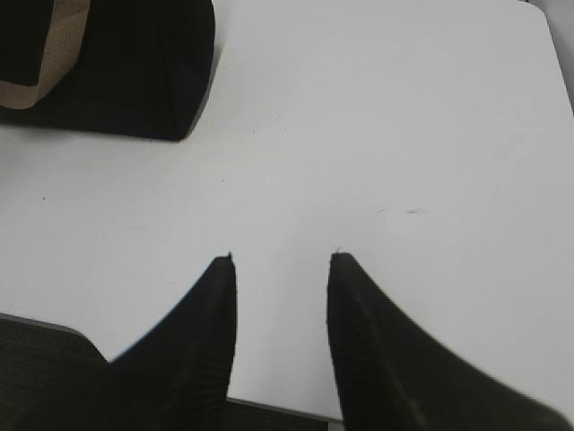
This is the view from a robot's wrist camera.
Input: The bag at (135, 67): nearer than 50 cm to the end effector's fingertips?
Output: yes
